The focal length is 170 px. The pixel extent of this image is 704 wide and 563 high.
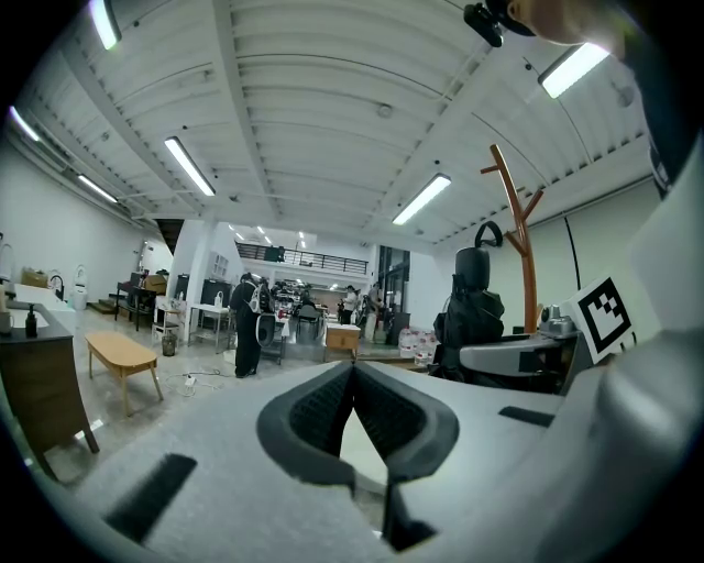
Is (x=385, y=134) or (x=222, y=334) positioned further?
(x=222, y=334)

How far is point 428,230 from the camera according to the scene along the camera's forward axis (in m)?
3.370

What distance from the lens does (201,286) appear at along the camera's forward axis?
2.797m

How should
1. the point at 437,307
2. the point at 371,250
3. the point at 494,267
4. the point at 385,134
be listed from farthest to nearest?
the point at 371,250, the point at 437,307, the point at 494,267, the point at 385,134

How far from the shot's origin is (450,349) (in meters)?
0.163

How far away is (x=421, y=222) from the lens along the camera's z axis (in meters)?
3.094

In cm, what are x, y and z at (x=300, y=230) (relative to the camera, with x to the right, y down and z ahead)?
(-110.0, -109.2, 354.1)

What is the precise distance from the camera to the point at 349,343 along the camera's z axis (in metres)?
2.921

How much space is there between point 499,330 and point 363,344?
12.779ft

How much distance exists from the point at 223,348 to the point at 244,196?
9.201 ft

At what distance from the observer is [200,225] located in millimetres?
2827

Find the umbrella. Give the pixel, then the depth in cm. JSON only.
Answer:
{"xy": [473, 304], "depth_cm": 15.4}

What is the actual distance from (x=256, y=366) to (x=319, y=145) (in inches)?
118.42

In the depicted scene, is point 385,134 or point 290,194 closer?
point 385,134

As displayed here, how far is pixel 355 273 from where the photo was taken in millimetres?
5495

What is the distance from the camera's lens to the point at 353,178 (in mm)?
2148

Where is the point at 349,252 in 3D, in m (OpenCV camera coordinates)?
(-0.043, -0.902, 5.483)

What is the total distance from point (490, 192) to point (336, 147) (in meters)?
2.272

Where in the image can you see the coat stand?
(518,220)
